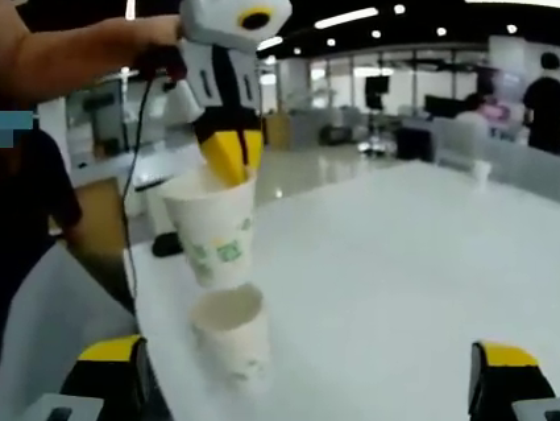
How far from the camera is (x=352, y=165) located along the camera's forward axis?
14.249ft

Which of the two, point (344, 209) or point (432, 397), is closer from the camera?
point (432, 397)

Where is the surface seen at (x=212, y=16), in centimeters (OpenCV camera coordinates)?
(-5.3, -14.4, 16.7)

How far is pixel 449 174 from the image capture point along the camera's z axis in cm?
98.9

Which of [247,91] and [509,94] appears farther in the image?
[509,94]

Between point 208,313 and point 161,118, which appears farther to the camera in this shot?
point 161,118

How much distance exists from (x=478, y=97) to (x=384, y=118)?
128.42 inches

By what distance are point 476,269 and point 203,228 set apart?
1.539 ft

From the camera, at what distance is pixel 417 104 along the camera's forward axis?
211.09 inches

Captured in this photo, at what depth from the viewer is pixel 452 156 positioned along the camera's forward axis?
2.214m

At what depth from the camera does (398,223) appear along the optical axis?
0.612m

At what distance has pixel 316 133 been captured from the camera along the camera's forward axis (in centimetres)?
575.1

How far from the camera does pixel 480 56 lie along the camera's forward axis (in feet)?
12.583

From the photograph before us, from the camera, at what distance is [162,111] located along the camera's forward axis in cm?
543.3

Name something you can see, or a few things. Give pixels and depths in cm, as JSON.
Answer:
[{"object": "white table", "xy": [426, 294], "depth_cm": 37.2}]

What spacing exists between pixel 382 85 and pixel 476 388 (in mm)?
5442

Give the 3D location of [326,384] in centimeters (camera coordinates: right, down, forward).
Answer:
(4.7, 18.9, 25.8)

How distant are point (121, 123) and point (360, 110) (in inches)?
204.16
